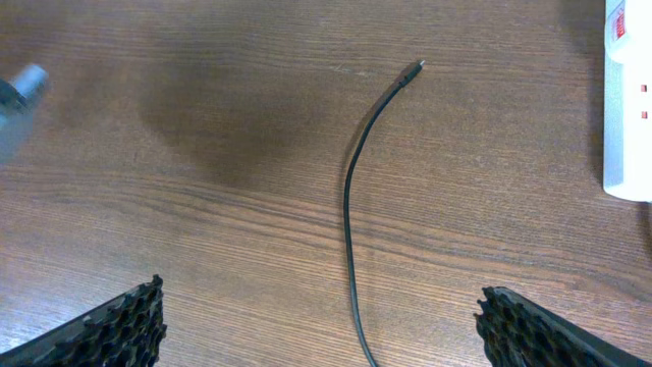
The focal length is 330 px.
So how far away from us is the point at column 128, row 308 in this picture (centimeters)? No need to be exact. around 8 centimeters
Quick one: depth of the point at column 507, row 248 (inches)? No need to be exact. around 10 inches
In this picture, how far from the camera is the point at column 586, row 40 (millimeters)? around 296 millimeters
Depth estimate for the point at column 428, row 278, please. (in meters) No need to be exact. around 0.27 meters
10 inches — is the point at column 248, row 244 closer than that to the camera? nope
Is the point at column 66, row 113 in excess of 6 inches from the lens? yep
